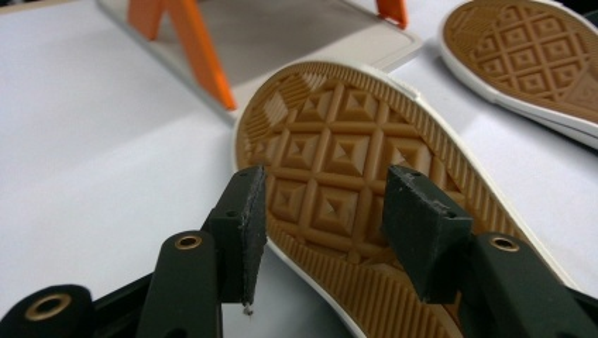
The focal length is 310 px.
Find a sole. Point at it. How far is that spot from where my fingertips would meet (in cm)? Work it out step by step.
Where the fingertips would meet: pixel (325, 189), depth ≈ 11.4 cm
Sole: pixel (333, 123), depth ≈ 15.3 cm
Ahead = object depth - fingertip depth = 15.3 - 11.4 = 3.9 cm
Right of the fingertips ≈ 0.8 cm
Down from the fingertips ≈ -3.0 cm
Straight-line distance = √(ahead² + right² + down²) = √(3.9² + 0.8² + (-3.0)²) = 5.0 cm
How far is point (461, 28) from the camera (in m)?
0.297
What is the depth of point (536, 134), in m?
0.267
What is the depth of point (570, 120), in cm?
24.3
